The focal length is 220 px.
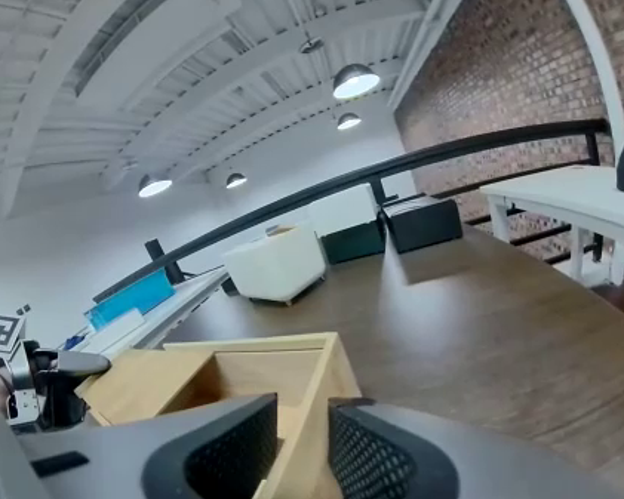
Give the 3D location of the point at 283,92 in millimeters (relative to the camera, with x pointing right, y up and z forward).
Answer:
(-525, 3185, 4120)

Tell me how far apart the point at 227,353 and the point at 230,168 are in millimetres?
7167

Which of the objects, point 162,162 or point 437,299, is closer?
point 437,299

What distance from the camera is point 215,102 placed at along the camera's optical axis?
11.282ft

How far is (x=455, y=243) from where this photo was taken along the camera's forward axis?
44.0 cm

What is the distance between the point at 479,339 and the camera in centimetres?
18.6

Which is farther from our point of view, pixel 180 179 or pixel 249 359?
pixel 180 179

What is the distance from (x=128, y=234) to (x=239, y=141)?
3193 mm

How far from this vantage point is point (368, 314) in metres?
0.311

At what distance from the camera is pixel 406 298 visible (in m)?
0.315

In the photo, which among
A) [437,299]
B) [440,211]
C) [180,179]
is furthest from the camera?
[180,179]

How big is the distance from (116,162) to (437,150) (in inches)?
191.85

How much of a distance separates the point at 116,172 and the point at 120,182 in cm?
65.3

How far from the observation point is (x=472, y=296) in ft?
0.840

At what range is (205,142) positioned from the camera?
4.860 meters

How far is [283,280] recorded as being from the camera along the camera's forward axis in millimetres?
422

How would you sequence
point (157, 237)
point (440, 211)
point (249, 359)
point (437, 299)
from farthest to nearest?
point (157, 237), point (440, 211), point (437, 299), point (249, 359)

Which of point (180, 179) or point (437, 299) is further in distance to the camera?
point (180, 179)

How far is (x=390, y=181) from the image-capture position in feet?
19.491

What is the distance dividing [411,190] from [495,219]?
559.5 centimetres

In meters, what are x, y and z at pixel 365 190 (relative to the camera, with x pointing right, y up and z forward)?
(0.120, 0.135, 0.501)

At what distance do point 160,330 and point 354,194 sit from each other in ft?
2.805

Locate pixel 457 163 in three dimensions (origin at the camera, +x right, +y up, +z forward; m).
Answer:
(2.443, 1.519, 3.407)
